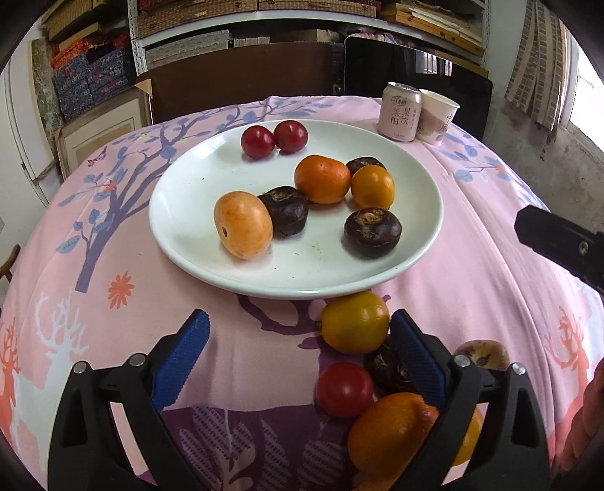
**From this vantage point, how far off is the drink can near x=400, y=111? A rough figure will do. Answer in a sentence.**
The camera sees the drink can near x=400, y=111 at a depth of 0.28 metres.

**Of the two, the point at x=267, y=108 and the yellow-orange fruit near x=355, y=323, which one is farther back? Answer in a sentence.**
Seen from the camera, of the point at x=267, y=108 and the yellow-orange fruit near x=355, y=323 the further one is the point at x=267, y=108.

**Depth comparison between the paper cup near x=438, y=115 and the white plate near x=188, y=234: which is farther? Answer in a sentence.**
Comparing the white plate near x=188, y=234 and the paper cup near x=438, y=115, the more distant object is the paper cup.

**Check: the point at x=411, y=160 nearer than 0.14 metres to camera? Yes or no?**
No

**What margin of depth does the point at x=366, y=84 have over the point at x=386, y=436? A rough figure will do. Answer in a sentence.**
The point at x=366, y=84 is more remote from the camera than the point at x=386, y=436 by 1.94 metres.

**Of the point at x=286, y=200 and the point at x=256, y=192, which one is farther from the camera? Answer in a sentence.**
Out of the point at x=256, y=192 and the point at x=286, y=200, the one further from the camera is the point at x=256, y=192.

